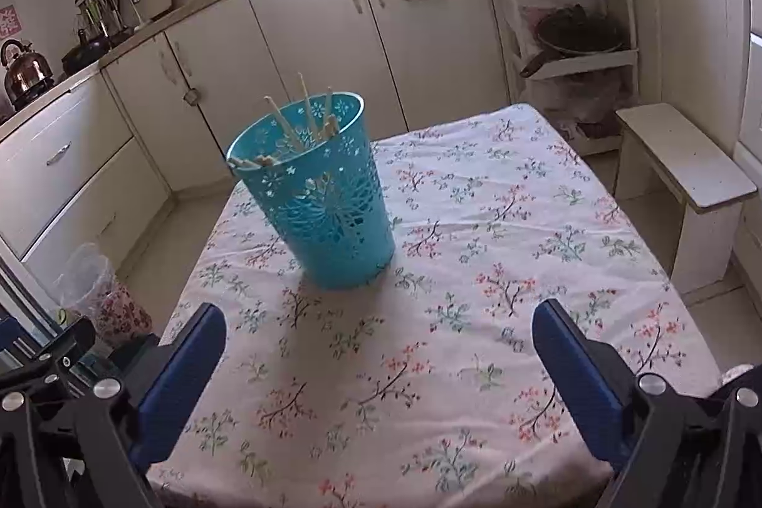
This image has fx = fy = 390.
Q1. Longest visible extent of the teal basket seen at x=327, y=207 (inches)?
A1. approx. 7.5 inches

Q2. The teal basket seen at x=327, y=207 width (inches)?
A2. approx. 4.3 inches

Q3. What is the true 3D distance from the teal basket seen at x=327, y=207 to the white stool seen at x=687, y=172 (inches)?
A3. approx. 26.1 inches

Q4. Of the two, the teal basket seen at x=327, y=207 and the white stool seen at x=687, y=172, which one is farther back?
A4. the white stool

